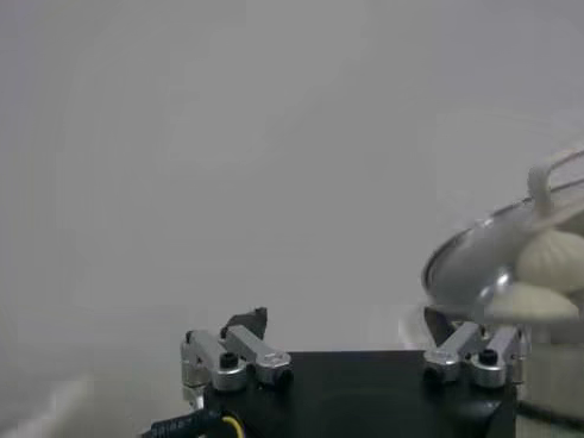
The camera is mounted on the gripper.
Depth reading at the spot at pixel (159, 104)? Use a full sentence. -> The distance between the lens and the spot at pixel (159, 104) is 22.9 inches.
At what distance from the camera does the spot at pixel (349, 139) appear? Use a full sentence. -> The spot at pixel (349, 139) is at a depth of 23.0 inches.
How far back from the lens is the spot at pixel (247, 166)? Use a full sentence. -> The estimated depth of the spot at pixel (247, 166) from the camera is 23.3 inches.
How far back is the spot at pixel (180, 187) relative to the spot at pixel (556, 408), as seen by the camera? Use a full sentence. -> The range offset of the spot at pixel (180, 187) beyond the spot at pixel (556, 408) is 15.3 inches.
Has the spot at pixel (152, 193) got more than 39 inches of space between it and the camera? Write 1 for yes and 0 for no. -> 0
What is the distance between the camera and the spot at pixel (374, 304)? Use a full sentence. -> The z-distance from the camera to the spot at pixel (374, 304) is 24.5 inches.
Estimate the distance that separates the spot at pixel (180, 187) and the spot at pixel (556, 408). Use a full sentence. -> The distance of the spot at pixel (180, 187) from the spot at pixel (556, 408) is about 20.7 inches.
